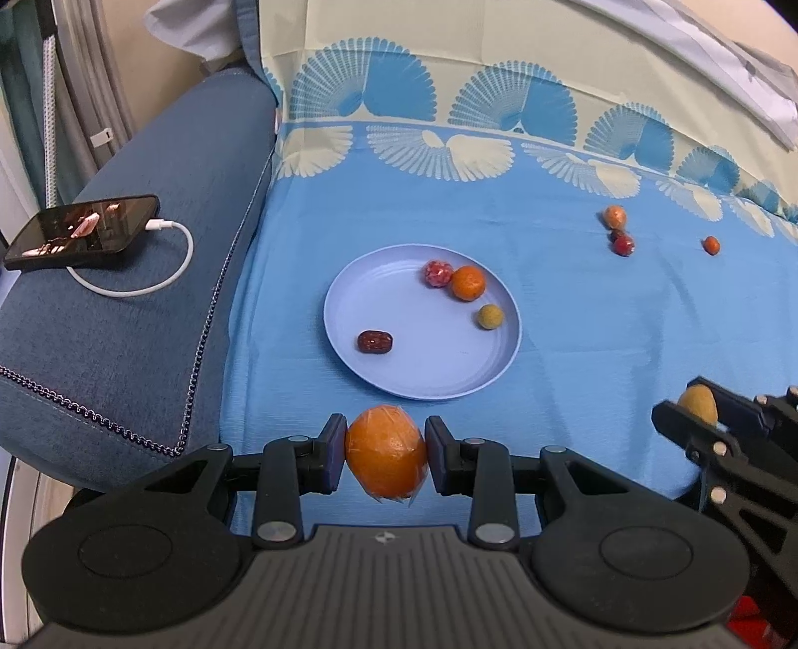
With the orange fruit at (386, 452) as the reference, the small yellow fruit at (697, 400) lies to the right in the picture.
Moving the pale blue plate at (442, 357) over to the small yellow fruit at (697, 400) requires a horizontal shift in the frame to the right.
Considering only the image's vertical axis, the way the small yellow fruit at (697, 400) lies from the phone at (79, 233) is down.
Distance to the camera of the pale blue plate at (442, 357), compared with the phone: farther.
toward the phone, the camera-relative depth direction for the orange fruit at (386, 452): farther
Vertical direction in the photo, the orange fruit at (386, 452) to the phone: up.
